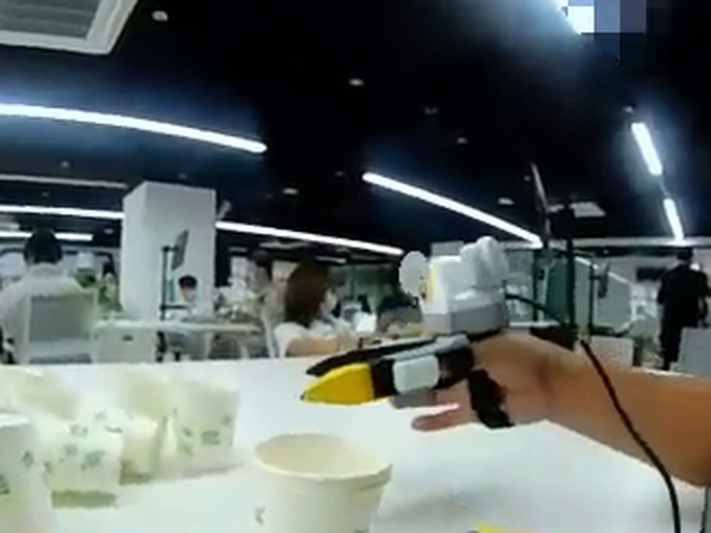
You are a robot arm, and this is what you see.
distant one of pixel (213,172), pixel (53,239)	pixel (213,172)
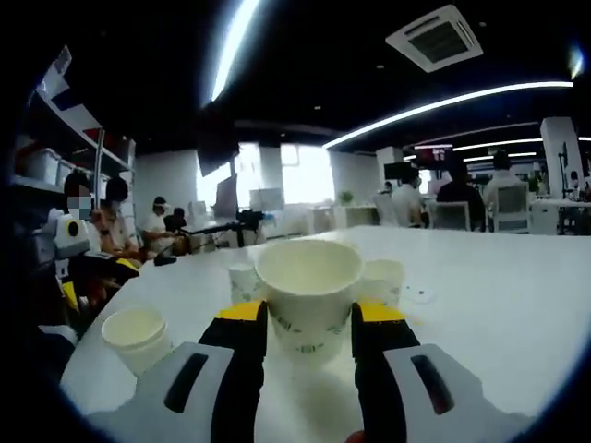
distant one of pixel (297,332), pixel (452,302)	pixel (452,302)
